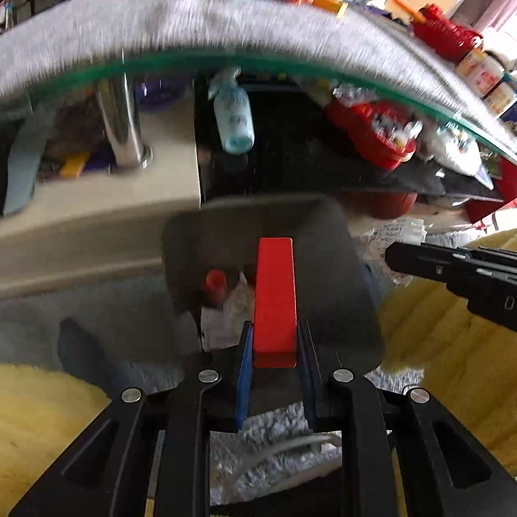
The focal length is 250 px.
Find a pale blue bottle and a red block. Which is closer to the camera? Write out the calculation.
Pale blue bottle: at (232, 120), depth ≈ 25.1 cm
Red block: at (274, 296), depth ≈ 12.5 cm
Compare the depths: 12.5 < 25.1
Answer: red block
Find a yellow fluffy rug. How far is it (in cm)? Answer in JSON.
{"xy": [461, 336], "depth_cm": 22.0}
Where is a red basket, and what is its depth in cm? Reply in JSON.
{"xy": [367, 129], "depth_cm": 31.3}
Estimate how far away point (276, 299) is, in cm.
12.4
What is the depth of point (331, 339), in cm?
22.5
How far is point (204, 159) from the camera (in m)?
0.27
